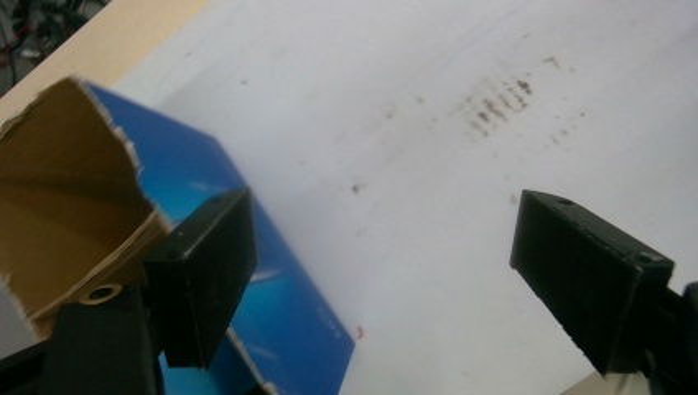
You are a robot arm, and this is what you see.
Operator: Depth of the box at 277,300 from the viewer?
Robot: 251 millimeters
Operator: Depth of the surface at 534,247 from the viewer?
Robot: 94 millimeters
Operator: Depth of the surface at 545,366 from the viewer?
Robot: 315 millimeters
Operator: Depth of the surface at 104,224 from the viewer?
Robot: 288 millimeters
